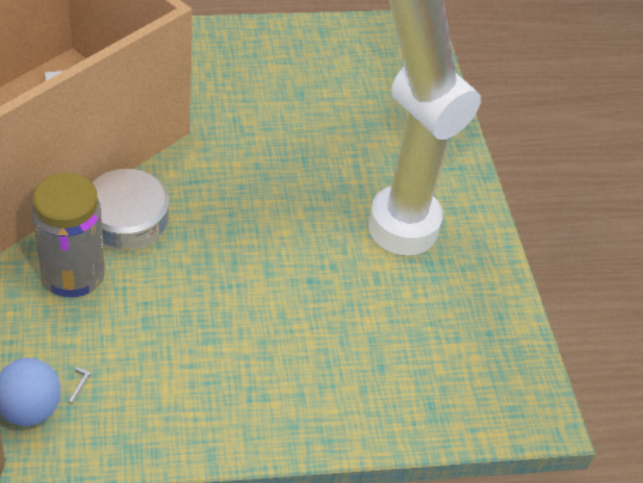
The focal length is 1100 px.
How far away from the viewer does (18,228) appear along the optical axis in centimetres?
105.4

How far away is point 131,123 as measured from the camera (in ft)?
3.58

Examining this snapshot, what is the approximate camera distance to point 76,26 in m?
1.21

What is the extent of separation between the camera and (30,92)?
0.96m

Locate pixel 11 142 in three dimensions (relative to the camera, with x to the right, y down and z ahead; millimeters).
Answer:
(-277, -88, 969)

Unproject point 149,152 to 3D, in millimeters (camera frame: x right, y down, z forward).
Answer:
(-180, -93, 1148)

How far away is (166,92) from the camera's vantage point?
110.5 centimetres

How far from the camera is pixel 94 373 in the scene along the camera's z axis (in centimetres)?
98.1

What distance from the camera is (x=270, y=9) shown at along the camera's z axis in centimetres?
265.3

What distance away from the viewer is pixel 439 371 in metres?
1.02
